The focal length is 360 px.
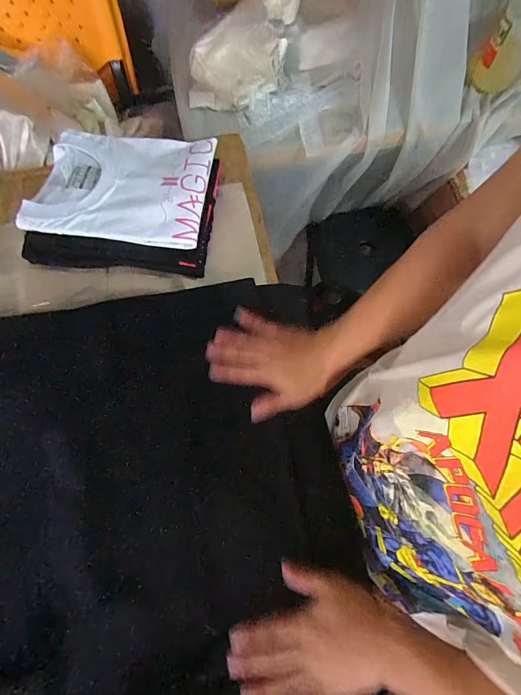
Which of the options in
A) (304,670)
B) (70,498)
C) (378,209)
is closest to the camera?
(304,670)

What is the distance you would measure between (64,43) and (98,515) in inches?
43.62

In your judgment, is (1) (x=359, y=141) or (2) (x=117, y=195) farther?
(1) (x=359, y=141)

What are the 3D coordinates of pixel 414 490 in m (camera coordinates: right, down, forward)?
(0.135, 0.125, 0.315)

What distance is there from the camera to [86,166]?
554 mm

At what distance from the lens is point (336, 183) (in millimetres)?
904

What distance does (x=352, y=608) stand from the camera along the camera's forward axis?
375 millimetres

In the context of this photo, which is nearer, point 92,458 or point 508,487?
point 508,487

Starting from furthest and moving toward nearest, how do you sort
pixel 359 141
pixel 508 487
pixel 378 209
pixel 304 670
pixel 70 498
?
1. pixel 378 209
2. pixel 359 141
3. pixel 70 498
4. pixel 304 670
5. pixel 508 487

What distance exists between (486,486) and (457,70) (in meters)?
0.99

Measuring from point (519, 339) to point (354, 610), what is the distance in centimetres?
34.0

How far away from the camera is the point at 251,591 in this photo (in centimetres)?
41.4

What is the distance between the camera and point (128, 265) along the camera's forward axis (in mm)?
568

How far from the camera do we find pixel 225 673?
38.2cm

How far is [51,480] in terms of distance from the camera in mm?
455

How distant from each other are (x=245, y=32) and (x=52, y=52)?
0.54 m

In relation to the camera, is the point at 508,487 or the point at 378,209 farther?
the point at 378,209

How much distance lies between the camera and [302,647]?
37.8 cm

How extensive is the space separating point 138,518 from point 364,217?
95.3 centimetres

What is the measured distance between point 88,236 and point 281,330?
31.0 centimetres

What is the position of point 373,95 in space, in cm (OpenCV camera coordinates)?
(26.1, -58.7, 83.6)

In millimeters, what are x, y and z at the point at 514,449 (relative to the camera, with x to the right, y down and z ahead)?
(142, 57, 202)

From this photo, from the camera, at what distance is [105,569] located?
423mm
